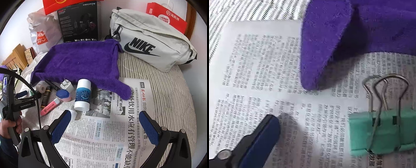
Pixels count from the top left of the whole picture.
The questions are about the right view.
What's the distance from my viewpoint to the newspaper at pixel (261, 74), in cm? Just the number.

14.0

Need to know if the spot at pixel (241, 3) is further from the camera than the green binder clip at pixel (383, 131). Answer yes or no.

yes

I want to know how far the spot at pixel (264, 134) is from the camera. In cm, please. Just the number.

9.8

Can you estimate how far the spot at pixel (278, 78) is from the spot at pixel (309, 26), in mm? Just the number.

47

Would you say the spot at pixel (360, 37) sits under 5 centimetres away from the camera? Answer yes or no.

no

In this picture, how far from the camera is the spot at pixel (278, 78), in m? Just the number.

0.135

